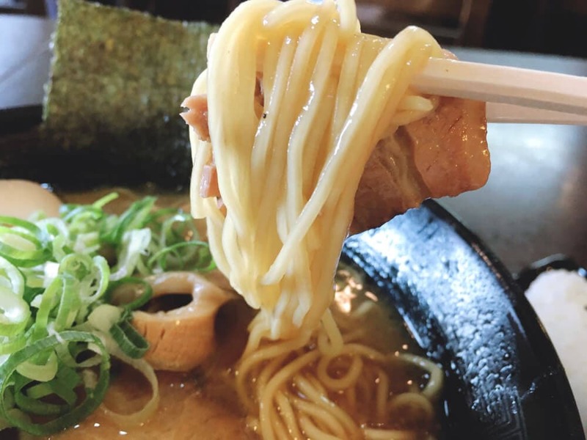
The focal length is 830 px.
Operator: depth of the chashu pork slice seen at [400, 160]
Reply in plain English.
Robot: The distance between the lens and the chashu pork slice seen at [400, 160] is 155 mm.
